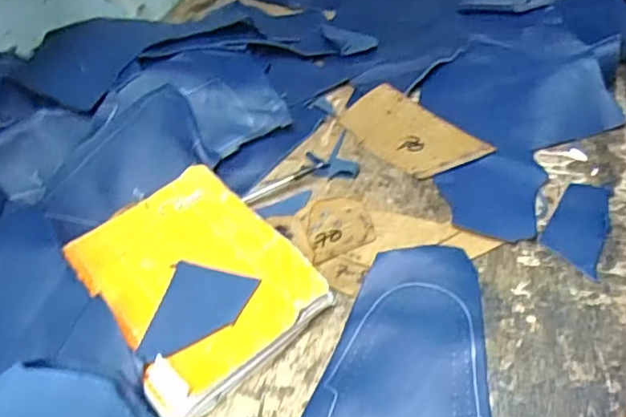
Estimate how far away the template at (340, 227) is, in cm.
51.7
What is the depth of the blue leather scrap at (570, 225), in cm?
48.9
